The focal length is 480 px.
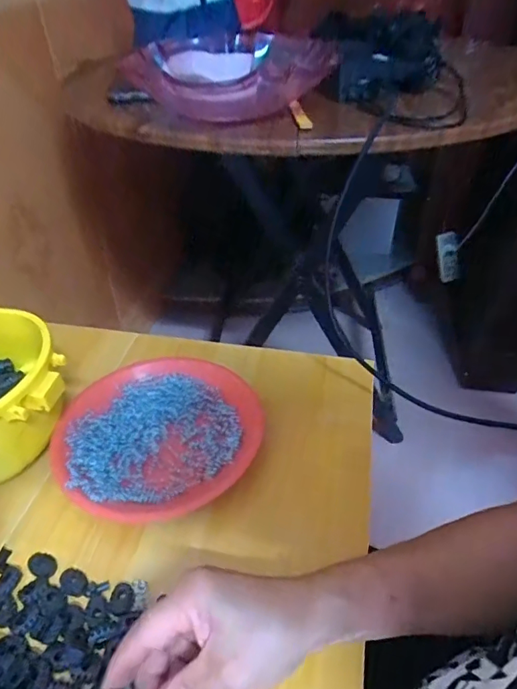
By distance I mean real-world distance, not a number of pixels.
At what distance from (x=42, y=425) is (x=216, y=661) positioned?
28.3cm

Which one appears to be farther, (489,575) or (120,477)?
(120,477)

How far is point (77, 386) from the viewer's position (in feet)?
1.862

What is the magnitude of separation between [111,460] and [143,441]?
1.39 inches

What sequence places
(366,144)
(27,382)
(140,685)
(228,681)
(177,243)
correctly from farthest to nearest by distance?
(177,243) → (366,144) → (27,382) → (140,685) → (228,681)

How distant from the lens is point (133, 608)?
1.185 feet

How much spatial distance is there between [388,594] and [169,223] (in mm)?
1098

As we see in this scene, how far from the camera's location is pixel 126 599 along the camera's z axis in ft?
1.196

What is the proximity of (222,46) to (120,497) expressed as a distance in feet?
2.143

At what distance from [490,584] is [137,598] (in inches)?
9.77

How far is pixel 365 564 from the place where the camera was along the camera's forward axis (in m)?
0.304

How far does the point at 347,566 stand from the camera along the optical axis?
30.4 cm

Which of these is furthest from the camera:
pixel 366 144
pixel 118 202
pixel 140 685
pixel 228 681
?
pixel 118 202

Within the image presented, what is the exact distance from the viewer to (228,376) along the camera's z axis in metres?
0.519

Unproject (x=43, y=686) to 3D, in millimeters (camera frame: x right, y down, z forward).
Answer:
(-143, 227, 319)

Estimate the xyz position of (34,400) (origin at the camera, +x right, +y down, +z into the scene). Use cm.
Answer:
(-19.0, 4.8, 40.9)

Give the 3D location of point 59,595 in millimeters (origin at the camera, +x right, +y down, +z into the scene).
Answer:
(-151, 190, 366)

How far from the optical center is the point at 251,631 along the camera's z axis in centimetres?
26.1

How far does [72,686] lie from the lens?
0.321m

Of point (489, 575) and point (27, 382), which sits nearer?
point (489, 575)

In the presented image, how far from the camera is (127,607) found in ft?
1.185

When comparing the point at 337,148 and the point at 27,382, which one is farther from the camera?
the point at 337,148

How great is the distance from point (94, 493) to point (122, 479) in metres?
0.027
